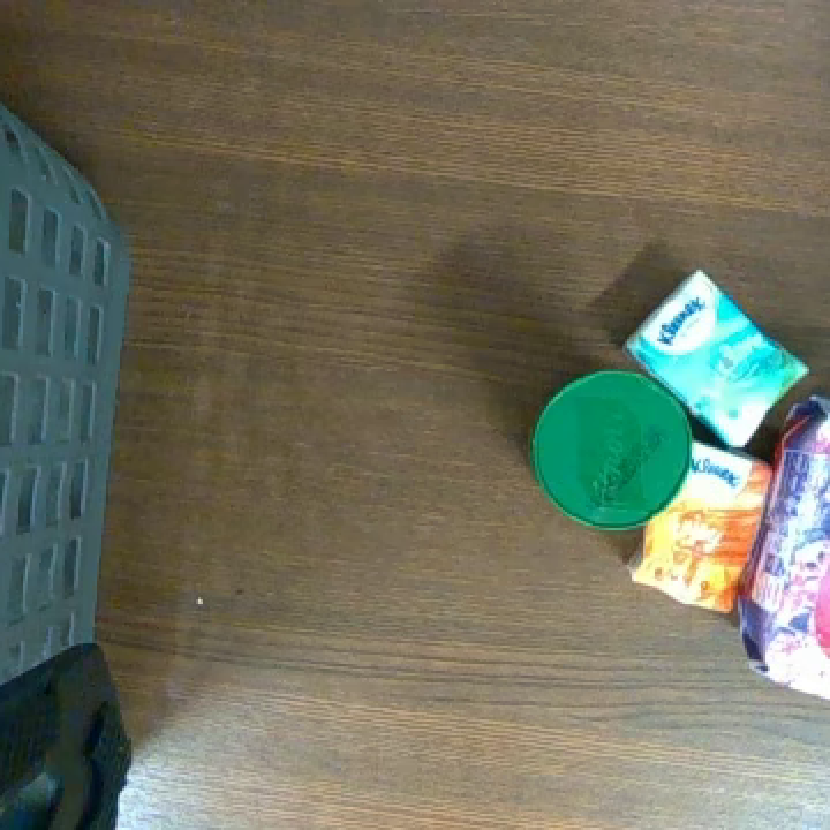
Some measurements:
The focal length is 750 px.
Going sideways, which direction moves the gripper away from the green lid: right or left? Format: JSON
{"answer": "left"}
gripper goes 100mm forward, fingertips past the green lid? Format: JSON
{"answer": false}
